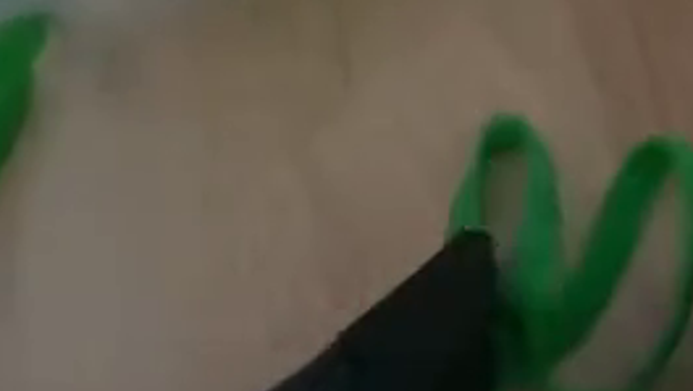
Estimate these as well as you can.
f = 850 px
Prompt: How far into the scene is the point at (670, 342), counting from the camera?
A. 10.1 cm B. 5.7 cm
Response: A

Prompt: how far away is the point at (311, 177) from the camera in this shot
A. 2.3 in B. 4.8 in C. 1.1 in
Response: B

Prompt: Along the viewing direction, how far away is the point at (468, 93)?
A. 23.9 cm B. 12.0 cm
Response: B

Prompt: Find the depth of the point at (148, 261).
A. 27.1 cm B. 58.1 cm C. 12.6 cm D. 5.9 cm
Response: C

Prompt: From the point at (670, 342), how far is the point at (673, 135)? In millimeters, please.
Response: 28 mm

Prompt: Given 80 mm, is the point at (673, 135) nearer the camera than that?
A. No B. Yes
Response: A

